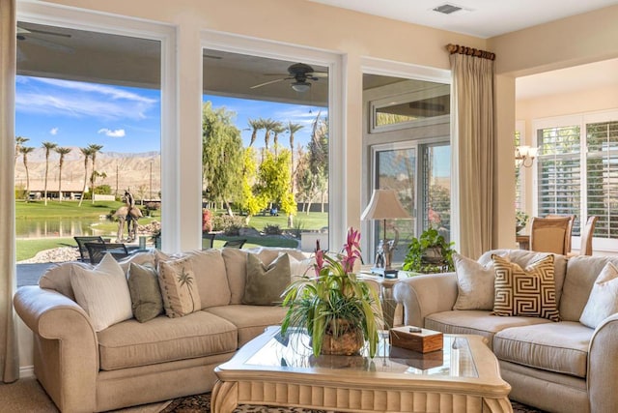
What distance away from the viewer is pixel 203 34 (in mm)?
4668

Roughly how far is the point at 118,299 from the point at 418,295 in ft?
6.50

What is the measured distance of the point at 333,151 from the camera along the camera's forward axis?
17.6ft

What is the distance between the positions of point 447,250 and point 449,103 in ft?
5.56

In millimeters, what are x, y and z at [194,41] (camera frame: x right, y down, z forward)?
(-892, -1287, 4578)

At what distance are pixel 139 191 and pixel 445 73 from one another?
11.0ft

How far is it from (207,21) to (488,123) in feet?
10.2

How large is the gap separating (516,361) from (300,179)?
98.3 inches

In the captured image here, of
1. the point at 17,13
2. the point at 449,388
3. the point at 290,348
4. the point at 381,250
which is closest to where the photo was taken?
the point at 449,388

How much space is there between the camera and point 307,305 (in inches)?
108

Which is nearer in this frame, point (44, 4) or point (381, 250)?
point (44, 4)

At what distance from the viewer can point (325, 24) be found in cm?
519

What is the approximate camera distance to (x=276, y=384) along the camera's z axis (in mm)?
2477

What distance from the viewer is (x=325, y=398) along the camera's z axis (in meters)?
2.45

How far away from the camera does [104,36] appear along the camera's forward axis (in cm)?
436

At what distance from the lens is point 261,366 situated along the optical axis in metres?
2.55

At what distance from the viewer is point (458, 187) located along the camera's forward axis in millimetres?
5945

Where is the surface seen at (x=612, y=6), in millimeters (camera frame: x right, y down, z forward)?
(2654, -1747, 5133)

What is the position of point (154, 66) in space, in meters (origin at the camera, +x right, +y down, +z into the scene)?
(-1.20, -1.09, 4.56)

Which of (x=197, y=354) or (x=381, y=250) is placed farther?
(x=381, y=250)

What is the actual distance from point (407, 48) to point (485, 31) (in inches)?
35.2

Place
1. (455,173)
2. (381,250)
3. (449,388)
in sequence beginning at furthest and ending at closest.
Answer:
(455,173)
(381,250)
(449,388)
